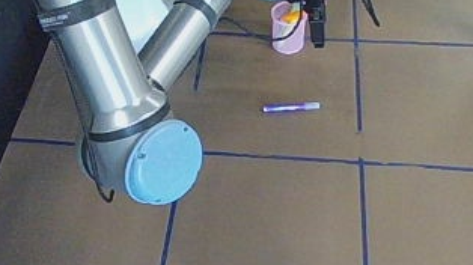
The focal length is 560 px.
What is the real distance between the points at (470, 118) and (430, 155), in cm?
15.9
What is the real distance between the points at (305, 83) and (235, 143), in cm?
25.4
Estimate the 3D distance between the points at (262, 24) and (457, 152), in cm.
61.2
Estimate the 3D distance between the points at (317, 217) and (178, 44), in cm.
46.6
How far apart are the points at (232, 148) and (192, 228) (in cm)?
22.0
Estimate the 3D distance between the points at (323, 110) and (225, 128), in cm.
23.7
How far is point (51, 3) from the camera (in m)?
0.64
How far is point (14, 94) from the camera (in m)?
1.48
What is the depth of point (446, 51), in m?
1.44
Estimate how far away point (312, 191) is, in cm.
119.2
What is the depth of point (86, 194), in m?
1.19
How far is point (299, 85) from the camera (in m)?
1.37
